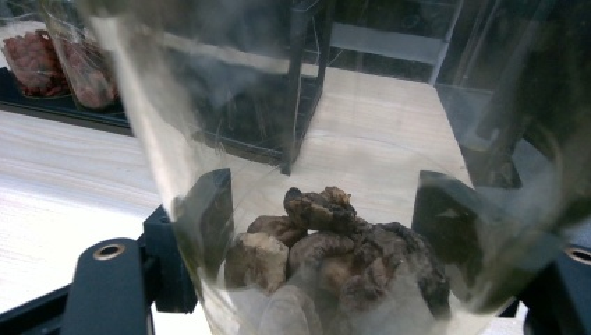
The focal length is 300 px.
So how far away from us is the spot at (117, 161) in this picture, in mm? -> Maybe 278 mm.
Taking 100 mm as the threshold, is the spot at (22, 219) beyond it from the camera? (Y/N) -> Y
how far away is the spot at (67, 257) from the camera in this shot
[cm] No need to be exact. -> Roughly 20 cm.
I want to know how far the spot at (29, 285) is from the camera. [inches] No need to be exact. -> It's roughly 7 in from the lens.
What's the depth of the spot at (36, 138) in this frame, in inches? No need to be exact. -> Roughly 12 in.
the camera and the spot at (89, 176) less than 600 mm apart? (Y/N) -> Y
